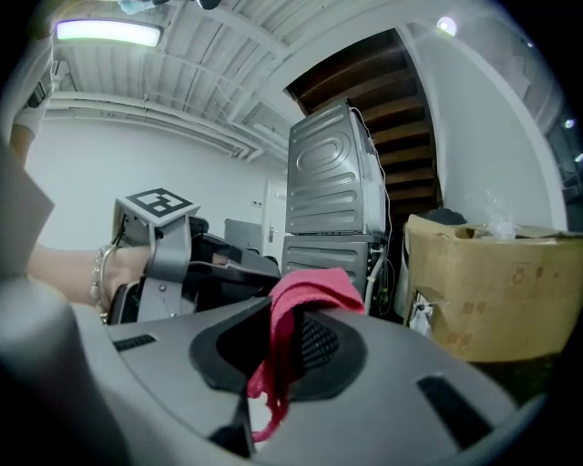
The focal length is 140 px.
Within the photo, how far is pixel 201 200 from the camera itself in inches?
69.11

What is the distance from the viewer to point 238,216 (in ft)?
7.05

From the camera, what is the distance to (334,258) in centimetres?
61.7

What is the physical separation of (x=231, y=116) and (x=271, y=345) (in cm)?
202.2

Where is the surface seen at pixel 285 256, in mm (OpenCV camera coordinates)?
(8, 152, 847)

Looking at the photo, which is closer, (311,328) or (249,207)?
(311,328)

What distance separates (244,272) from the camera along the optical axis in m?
0.13

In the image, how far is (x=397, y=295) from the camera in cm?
87.4

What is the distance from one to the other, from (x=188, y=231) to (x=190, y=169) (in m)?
2.16

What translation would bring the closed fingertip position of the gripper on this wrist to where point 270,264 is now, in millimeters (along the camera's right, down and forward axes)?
(-10, -14, 54)

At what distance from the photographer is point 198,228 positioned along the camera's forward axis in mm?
122

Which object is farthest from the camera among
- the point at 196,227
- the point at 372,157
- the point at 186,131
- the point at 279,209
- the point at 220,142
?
the point at 279,209

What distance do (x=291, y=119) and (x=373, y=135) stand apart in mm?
1011

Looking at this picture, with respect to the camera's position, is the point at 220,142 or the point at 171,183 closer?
the point at 171,183

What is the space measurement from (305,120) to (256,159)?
1.83 m

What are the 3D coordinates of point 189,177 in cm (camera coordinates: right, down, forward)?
(-131.2, -76.6, 162.8)

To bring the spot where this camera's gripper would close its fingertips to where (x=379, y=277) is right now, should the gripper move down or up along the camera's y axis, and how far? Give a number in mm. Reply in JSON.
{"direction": "down", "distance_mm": 165}

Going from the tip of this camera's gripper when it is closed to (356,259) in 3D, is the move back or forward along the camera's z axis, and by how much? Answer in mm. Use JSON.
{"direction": "forward", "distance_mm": 436}

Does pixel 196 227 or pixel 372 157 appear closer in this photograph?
pixel 196 227

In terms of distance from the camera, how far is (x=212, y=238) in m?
0.13

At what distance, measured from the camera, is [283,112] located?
1.35m

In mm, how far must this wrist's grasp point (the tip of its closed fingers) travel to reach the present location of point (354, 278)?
551

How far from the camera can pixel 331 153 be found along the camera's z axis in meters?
0.67

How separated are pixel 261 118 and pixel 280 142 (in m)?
0.44

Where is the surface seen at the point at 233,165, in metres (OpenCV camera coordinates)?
(-0.849, -1.122, 2.109)

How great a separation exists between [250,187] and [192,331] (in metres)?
2.49

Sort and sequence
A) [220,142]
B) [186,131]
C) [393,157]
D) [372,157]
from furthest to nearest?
[220,142] > [186,131] > [393,157] > [372,157]
